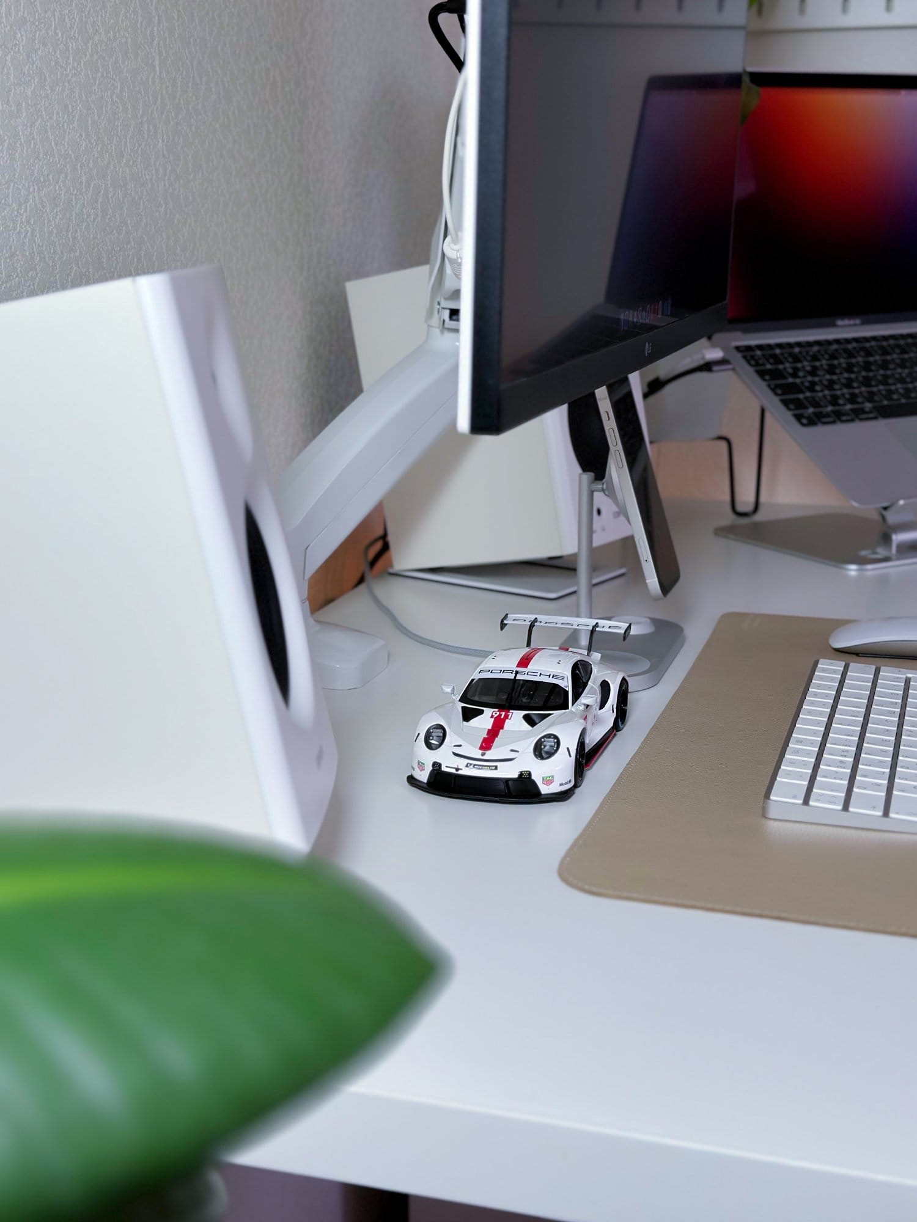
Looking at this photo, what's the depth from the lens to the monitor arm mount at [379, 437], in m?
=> 1.196 m
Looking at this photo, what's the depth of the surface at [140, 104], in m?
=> 1.207 m
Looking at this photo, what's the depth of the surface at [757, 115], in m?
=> 1.618 m
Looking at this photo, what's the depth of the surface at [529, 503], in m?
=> 1.458 m
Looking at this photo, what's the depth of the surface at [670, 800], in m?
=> 1.051 m
